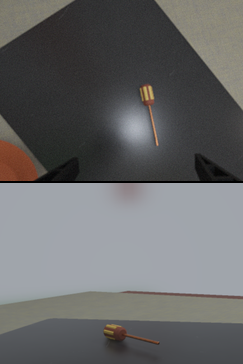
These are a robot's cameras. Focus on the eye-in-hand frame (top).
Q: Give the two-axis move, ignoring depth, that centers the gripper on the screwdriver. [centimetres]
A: 0.7cm to the right and 0.5cm up
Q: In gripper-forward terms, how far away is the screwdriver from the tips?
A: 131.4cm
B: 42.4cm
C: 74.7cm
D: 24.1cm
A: D
